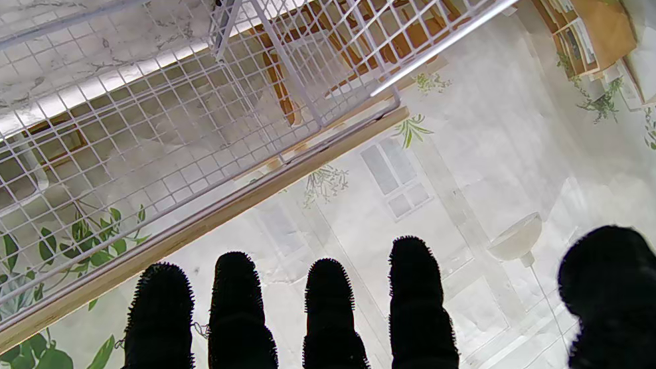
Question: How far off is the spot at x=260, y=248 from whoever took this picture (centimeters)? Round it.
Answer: About 65 cm.

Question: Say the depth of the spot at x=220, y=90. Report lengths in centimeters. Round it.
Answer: The depth is 68 cm.

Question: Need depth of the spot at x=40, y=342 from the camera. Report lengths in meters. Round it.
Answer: Roughly 0.59 m from the viewpoint.

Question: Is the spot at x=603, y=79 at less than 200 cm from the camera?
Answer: Yes.

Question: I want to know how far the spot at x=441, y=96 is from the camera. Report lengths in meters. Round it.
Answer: About 0.75 m.

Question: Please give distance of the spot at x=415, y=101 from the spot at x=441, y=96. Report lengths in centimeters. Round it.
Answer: The distance is about 6 cm.

